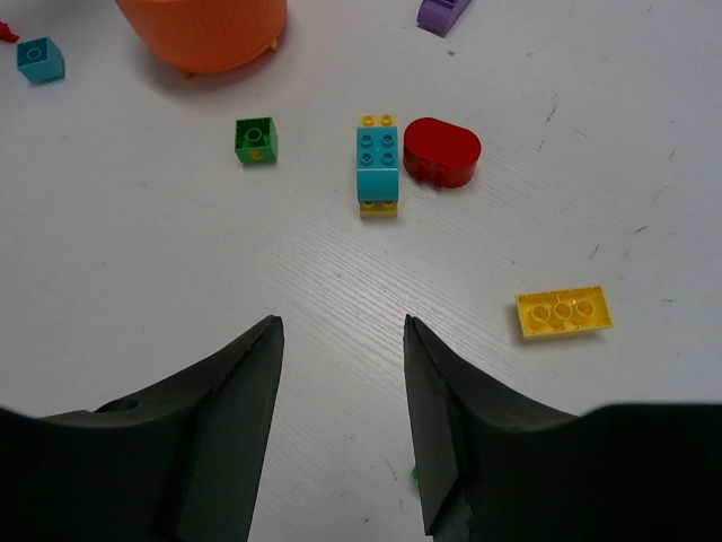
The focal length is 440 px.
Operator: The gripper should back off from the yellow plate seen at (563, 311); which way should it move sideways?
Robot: left
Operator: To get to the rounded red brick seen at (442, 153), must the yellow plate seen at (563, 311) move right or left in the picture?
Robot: left
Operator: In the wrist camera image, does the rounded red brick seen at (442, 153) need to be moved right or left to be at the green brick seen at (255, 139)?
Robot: left
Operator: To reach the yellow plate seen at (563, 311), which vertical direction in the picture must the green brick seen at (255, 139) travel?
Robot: down
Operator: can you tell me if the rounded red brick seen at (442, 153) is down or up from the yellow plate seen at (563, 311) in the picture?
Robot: up
